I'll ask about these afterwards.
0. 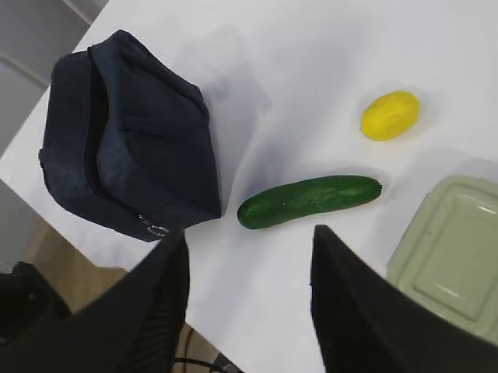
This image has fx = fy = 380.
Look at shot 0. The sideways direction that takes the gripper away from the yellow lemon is left.
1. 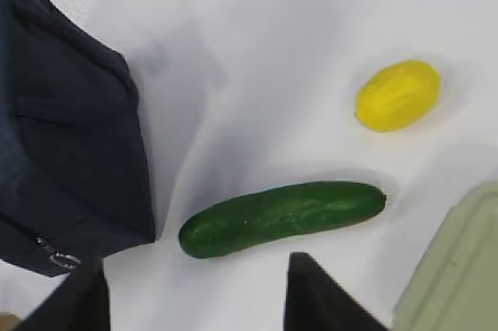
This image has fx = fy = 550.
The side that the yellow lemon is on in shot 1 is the right.
